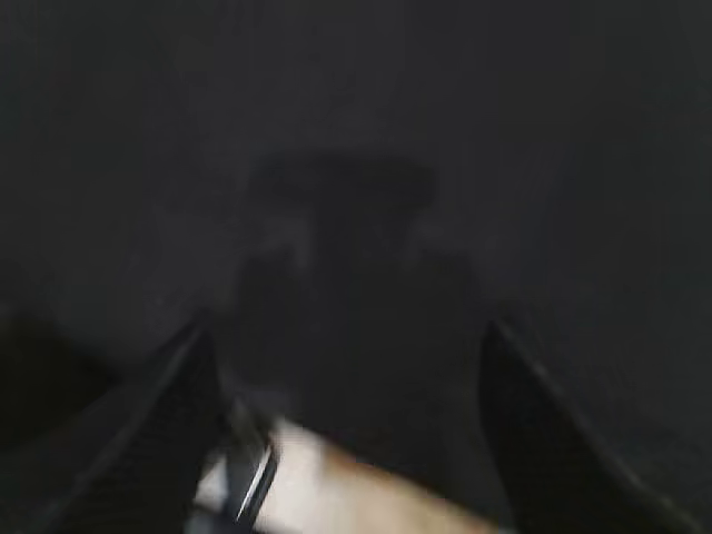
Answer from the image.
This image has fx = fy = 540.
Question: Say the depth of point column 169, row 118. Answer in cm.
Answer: Roughly 26.2 cm from the viewpoint.

